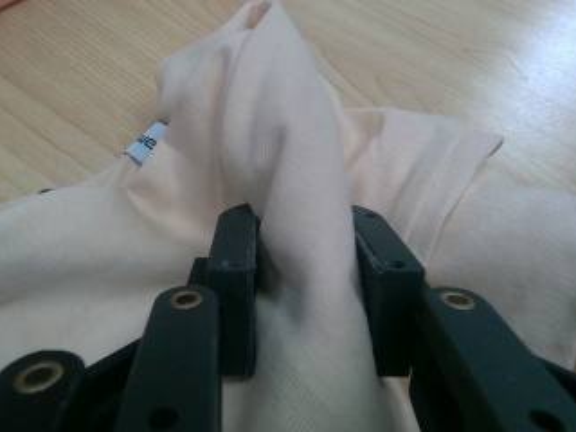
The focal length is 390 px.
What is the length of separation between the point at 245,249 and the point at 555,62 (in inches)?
8.16

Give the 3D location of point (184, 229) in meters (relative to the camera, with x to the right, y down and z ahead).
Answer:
(-0.031, 0.004, 0.114)

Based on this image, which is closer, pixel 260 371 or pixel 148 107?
pixel 260 371

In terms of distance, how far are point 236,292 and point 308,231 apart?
0.82 inches

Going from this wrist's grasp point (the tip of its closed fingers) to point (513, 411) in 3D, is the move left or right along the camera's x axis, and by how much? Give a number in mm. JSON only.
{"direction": "right", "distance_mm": 25}

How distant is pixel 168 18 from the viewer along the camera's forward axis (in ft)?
0.601

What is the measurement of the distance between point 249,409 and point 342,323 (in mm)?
24

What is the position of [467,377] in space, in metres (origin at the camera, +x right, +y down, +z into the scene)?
(0.024, 0.022, 0.055)

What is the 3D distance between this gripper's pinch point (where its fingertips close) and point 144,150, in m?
0.057

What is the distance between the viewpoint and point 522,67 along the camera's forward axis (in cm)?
19.9

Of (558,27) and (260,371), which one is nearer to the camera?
(260,371)

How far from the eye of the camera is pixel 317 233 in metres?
0.083

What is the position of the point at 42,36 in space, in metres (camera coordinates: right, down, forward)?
(-0.109, -0.079, 0.165)

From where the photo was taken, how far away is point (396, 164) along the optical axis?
14.5 centimetres

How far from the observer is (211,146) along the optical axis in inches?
4.47

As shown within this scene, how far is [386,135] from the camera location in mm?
151

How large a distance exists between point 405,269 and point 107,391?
0.055 m

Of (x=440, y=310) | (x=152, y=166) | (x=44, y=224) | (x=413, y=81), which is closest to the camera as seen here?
(x=440, y=310)

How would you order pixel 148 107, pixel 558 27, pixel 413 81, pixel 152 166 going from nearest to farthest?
pixel 152 166
pixel 148 107
pixel 413 81
pixel 558 27

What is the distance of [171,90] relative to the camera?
136 millimetres

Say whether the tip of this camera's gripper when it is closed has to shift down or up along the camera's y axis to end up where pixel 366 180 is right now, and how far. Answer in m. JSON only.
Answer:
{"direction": "up", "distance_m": 0.019}

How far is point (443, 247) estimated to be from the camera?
0.129m

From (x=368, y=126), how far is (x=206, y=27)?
0.093m

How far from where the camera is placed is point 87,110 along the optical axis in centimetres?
14.7

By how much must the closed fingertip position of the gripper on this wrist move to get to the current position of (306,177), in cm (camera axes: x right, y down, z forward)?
(0.2, -1.5, -2.5)

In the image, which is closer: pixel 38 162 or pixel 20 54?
pixel 38 162

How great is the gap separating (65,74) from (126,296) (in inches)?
4.25
